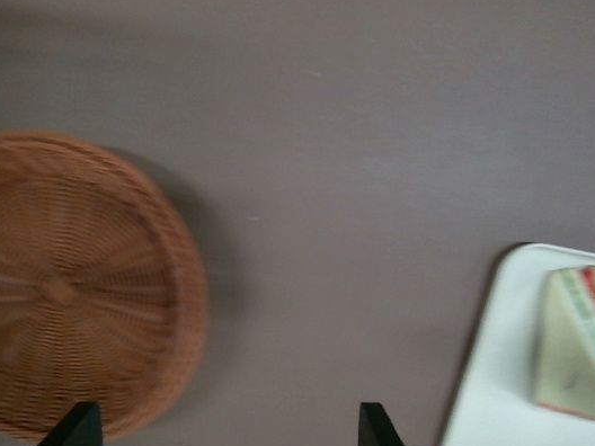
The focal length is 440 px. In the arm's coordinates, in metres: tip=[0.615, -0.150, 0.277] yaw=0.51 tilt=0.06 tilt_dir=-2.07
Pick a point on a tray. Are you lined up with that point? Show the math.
Tray: at (513, 431)
Going straight down, the gripper lands at: (265, 268)
Gap right in the image ≈ 0.258 m
Gap up in the image ≈ -0.176 m
Image right, in the arm's axes = (cos(yaw), sin(yaw)) = (cos(0.51), sin(0.51)) = (0.873, 0.488)
Image up, in the arm's axes = (-sin(yaw), cos(yaw)) = (-0.488, 0.873)
Move = gap right * image right + gap up * image up = 0.258 * (0.873, 0.488) + (-0.176) * (-0.488, 0.873) = (0.311, -0.028) m
New position = tip + move = (0.615, -0.150) + (0.311, -0.028) = (0.926, -0.178) m
Distance to move = sqrt(0.311^2 + (-0.028)^2) = 0.312 m
Lined up (within 0.02 m)? 0.312 >= 0.02, so no
